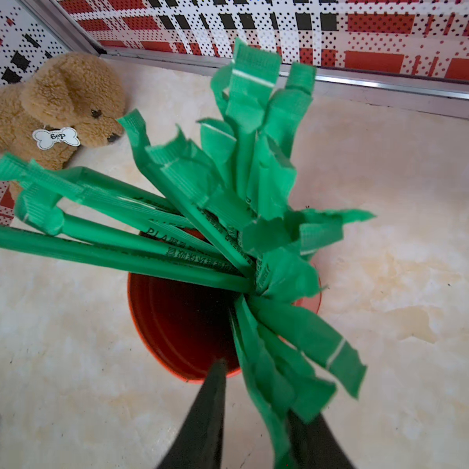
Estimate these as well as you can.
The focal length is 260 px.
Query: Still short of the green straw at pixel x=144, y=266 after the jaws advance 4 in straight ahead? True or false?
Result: false
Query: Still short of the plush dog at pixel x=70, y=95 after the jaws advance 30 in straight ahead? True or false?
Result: false
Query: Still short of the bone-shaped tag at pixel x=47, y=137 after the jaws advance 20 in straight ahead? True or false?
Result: false
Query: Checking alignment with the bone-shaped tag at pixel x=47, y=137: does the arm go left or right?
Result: left
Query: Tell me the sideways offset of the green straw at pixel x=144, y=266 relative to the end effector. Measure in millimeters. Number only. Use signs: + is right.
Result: -61
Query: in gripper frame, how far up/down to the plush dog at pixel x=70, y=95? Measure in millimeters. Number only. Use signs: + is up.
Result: 83
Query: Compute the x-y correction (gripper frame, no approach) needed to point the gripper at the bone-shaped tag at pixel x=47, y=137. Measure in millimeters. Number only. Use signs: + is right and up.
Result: -282, 33
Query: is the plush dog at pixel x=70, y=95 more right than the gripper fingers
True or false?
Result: false
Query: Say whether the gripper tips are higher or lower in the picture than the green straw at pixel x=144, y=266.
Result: lower
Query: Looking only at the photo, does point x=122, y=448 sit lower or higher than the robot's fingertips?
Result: lower
